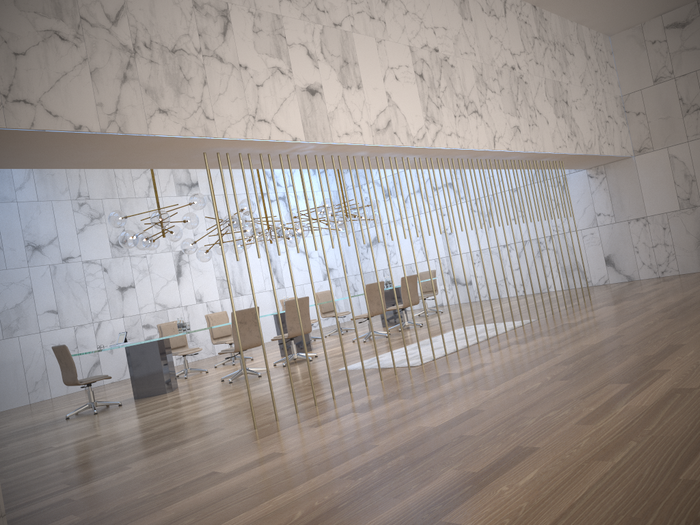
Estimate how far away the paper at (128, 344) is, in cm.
835.6
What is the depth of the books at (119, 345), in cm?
842.7
